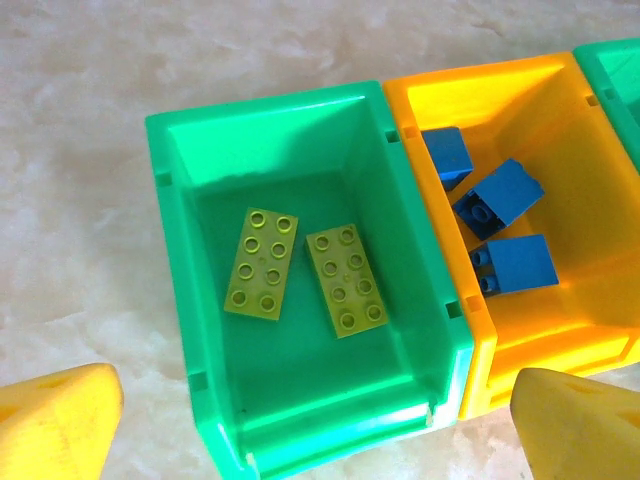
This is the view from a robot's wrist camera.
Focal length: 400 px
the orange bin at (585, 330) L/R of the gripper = right
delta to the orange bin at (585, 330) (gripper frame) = 16.2 cm right, then 7.8 cm down, then 11.9 cm forward
